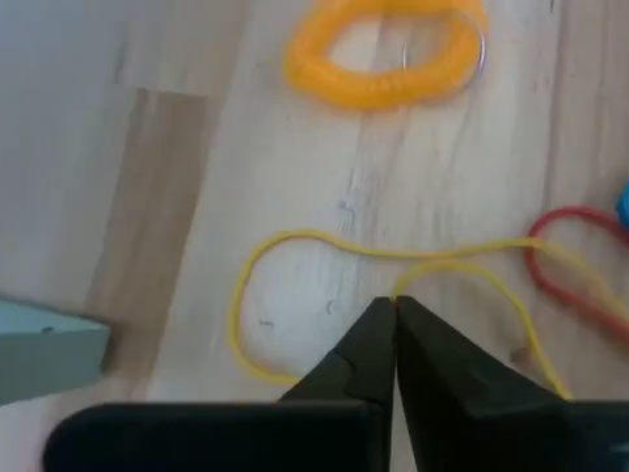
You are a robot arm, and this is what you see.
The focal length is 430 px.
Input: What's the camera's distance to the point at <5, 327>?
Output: About 100 millimetres.
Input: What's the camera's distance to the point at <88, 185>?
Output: About 140 millimetres.
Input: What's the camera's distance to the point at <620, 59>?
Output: About 114 millimetres.
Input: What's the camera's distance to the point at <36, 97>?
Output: About 151 millimetres.
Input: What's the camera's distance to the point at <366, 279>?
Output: About 116 millimetres.
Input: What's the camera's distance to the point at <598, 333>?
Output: About 101 millimetres.
